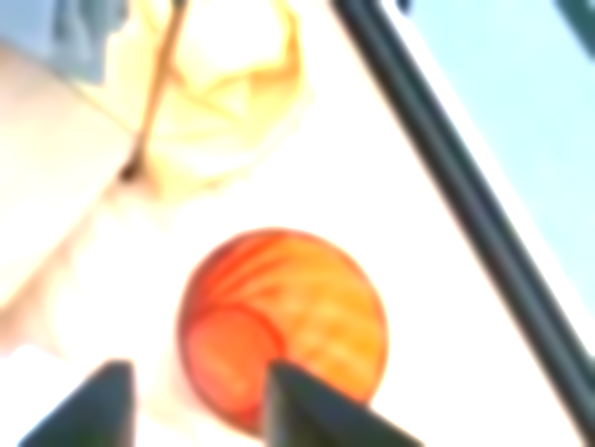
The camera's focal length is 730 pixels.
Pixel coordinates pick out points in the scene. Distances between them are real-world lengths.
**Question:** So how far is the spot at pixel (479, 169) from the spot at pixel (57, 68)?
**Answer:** 25.6 cm

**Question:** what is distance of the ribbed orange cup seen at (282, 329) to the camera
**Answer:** 40.8 cm

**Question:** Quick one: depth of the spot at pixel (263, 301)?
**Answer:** 39.7 cm

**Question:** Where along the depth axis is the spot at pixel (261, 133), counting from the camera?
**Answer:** 43.4 cm

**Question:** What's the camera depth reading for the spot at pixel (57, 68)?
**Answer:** 36.4 cm

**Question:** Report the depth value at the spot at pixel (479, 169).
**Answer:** 46.9 cm

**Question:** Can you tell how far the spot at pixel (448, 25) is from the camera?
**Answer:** 157.4 cm

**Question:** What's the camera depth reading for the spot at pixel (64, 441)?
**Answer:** 7.3 cm

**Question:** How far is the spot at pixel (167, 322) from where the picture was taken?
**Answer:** 40.3 cm

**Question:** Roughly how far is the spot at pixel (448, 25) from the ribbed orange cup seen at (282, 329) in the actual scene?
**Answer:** 128.5 cm

